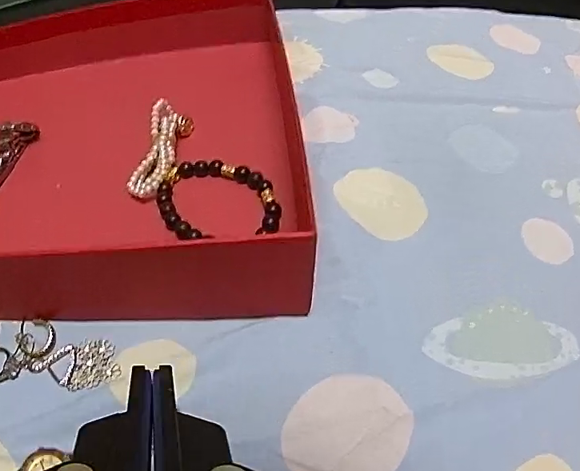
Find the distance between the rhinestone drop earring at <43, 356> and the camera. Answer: Looks like 18.3 cm.
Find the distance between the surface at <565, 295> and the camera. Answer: Looks like 20.3 cm.
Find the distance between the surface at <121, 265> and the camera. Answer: Looks like 16.7 cm.
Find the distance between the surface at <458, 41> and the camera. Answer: Looks like 35.6 cm.
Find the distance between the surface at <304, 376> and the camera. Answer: Looks like 18.1 cm.
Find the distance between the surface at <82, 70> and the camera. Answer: Looks like 33.9 cm.
